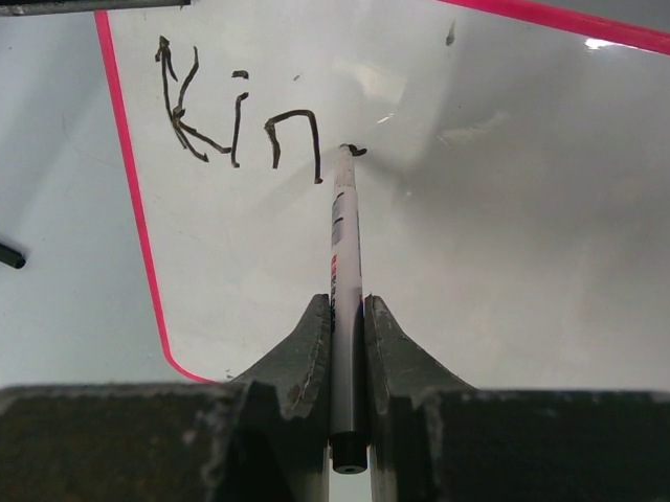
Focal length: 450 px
### From the board near column 554, row 272, how far is the spot at column 201, row 230, in cm? Number only. Don't guess: give "skip" if it isn't shown.
17.9

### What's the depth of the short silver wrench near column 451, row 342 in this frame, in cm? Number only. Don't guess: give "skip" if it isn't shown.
skip

### Could you estimate how far the marker near column 345, row 225 is from the camera, in cm? Number only. Don't guess: give "skip" if it isn't shown.
16.2

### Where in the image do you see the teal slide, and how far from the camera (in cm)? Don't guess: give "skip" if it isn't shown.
skip

### How far is the spot at column 433, row 119 from where the picture was taken, in cm? Number only.
17.8

